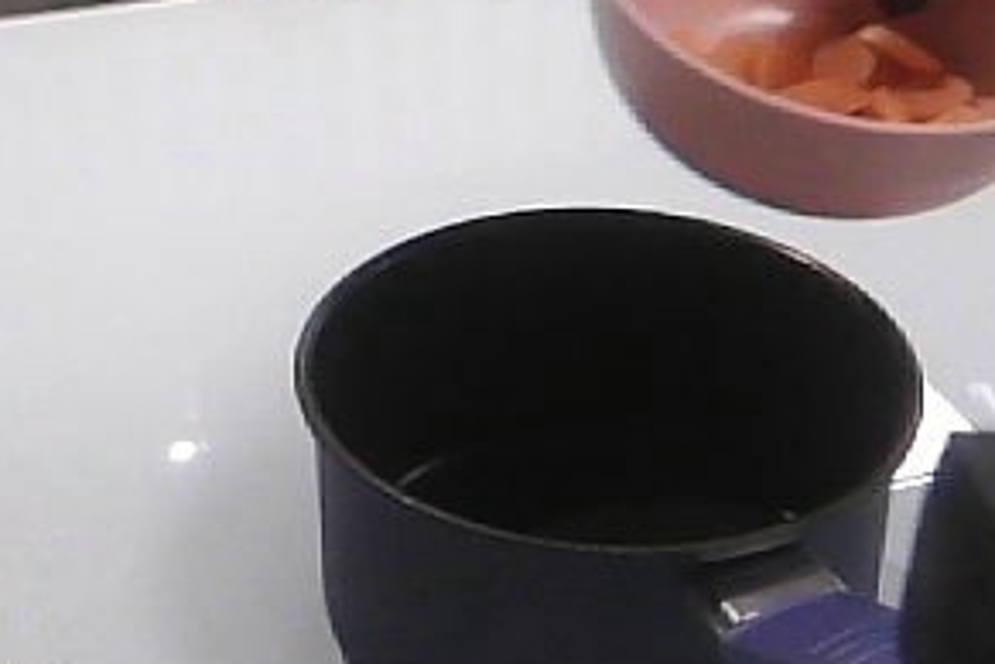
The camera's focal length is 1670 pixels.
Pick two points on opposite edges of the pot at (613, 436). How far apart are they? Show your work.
Real size ≈ 14.3 cm
Opposite edges: (322, 521), (886, 496)
Apparent size = sqrt((886 - 322)^2 + (521 - 496)^2) = 565 px
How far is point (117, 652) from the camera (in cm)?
48.2
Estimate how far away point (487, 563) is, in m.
0.39
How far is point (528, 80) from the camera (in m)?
0.84
